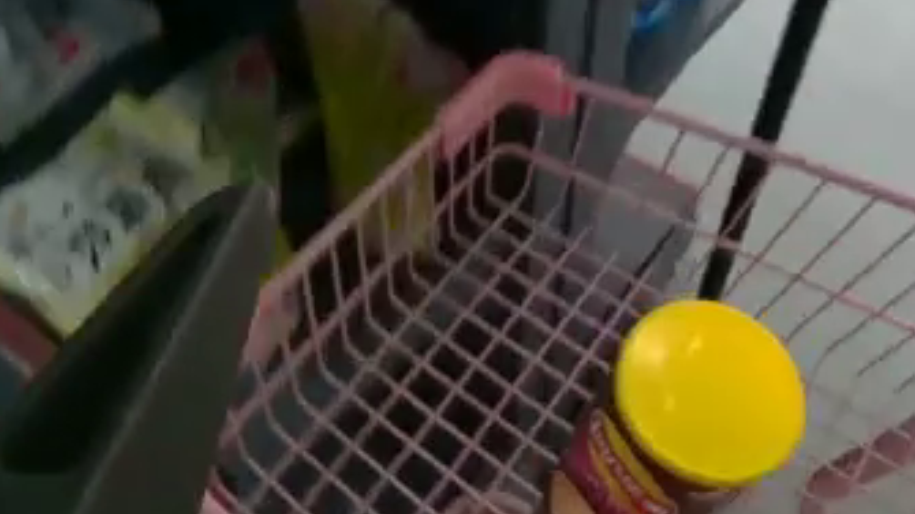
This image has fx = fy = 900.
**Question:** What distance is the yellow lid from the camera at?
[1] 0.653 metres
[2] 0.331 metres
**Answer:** [2] 0.331 metres

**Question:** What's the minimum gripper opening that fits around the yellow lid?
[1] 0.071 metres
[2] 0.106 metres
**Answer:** [1] 0.071 metres

